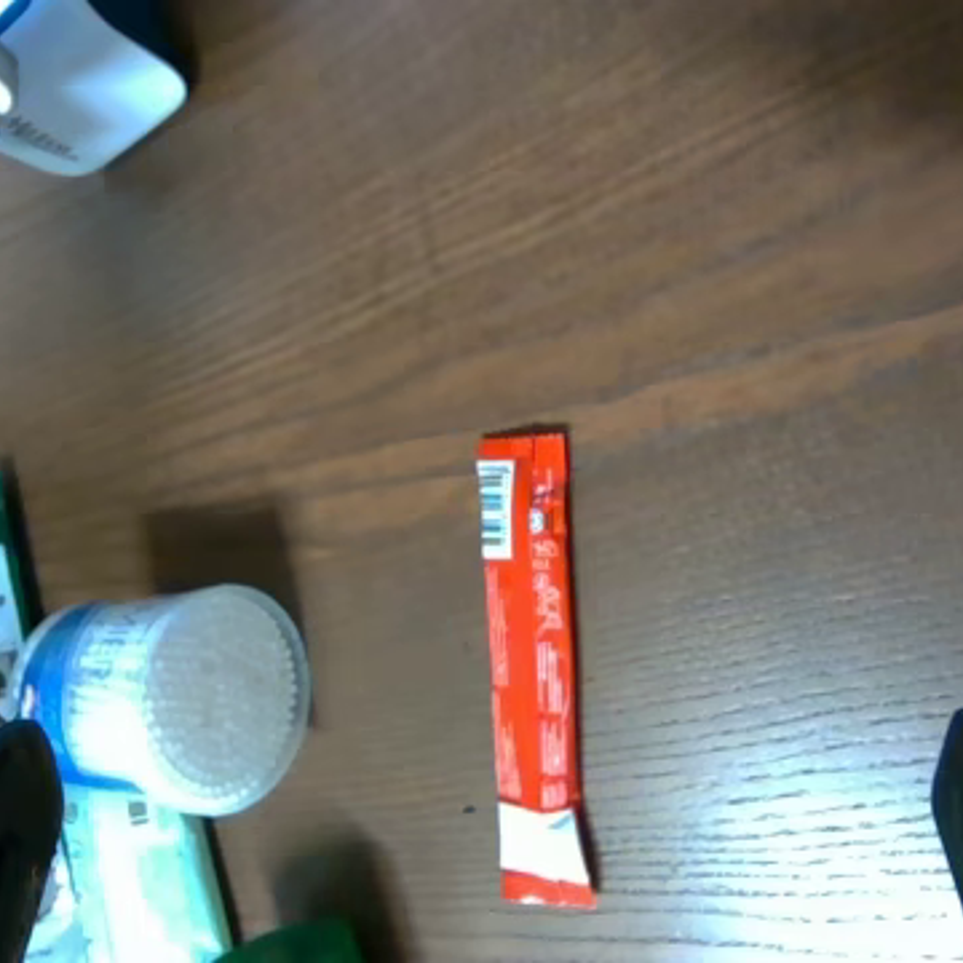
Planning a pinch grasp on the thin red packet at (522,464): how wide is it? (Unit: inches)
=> 1.1
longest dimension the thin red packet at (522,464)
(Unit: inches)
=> 6.2
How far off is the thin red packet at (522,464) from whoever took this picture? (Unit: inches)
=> 11.3
